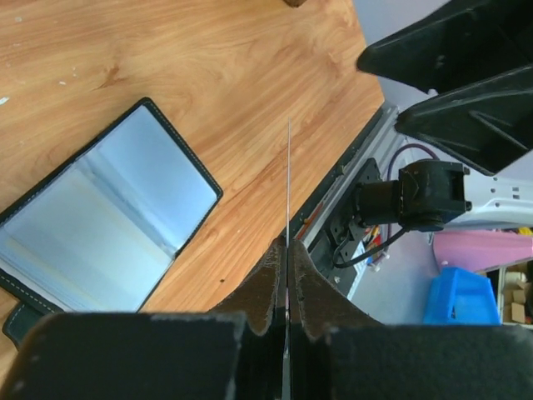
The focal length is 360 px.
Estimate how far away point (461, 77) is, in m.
0.222
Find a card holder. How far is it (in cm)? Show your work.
Pixel: (146, 178)
Edges: (20, 300), (196, 157)
Size in the image = √((196 - 20)² + (300 - 157)²) = 227 px
Physical size ≈ 15.5 cm
Distance from the camera = focal length × physical size / size in the image = 360 × 15.5 / 227 = 24.6 cm
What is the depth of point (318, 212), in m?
0.464
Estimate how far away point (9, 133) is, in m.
0.206
